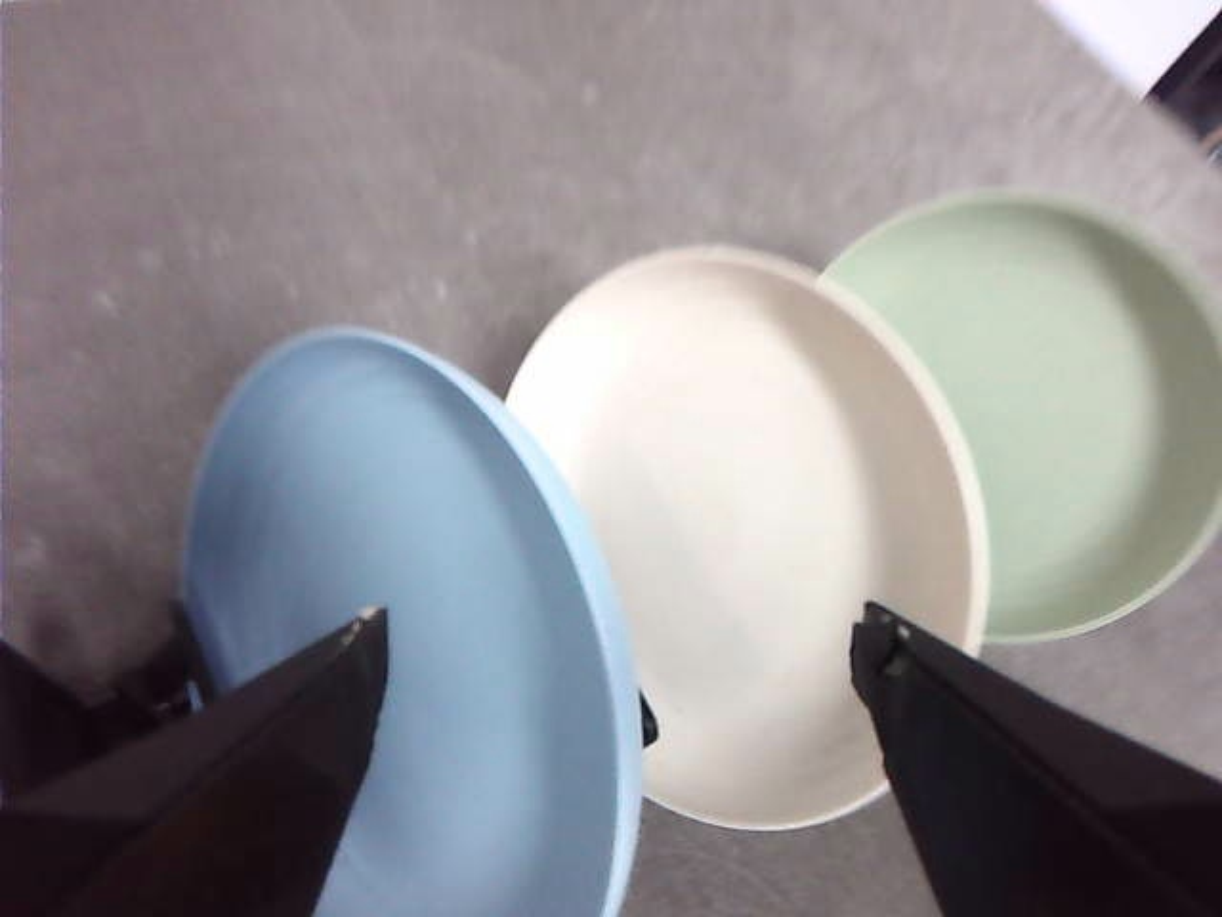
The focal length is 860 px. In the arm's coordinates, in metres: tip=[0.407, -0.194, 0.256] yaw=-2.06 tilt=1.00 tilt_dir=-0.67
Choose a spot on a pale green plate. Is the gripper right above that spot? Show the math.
Pale green plate: at (1066, 342)
Going straight down, the gripper lands at: (497, 830)
Offset right in the picture ≈ 0.237 m
Offset up in the picture ≈ 0.215 m
Picture right, in the arm's axes = (cos(yaw), sin(yaw)) = (cos(-2.06), sin(-2.06)) = (-0.470, -0.883)
Picture up, in the arm's axes = (-sin(yaw), cos(yaw)) = (0.883, -0.470)
Move = offset right * picture right + offset up * picture up = 0.237 * (-0.470, -0.883) + 0.215 * (0.883, -0.470) = (0.078, -0.310) m
Target = tip + move = (0.407, -0.194) + (0.078, -0.310) = (0.485, -0.504) m
Length of the move = sqrt(0.078^2 + (-0.310)^2) = 0.320 m
Lined up (within 0.02 m)? 0.320 >= 0.02, so no
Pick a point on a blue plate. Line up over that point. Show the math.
Blue plate: at (367, 478)
Going straight down, the gripper lands at: (497, 830)
Offset right in the picture ≈ -0.051 m
Offset up in the picture ≈ 0.098 m
Picture right, in the arm's axes = (cos(yaw), sin(yaw)) = (cos(-2.06), sin(-2.06)) = (-0.470, -0.883)
Picture up, in the arm's axes = (-sin(yaw), cos(yaw)) = (0.883, -0.470)
Move = offset right * picture right + offset up * picture up = -0.051 * (-0.470, -0.883) + 0.098 * (0.883, -0.470) = (0.111, -0.001) m
Target = tip + move = (0.407, -0.194) + (0.111, -0.001) = (0.518, -0.195) m
Length of the move = sqrt(0.111^2 + (-0.001)^2) = 0.111 m
Lined up before the move (within 0.02 m)? 0.111 >= 0.02, so no
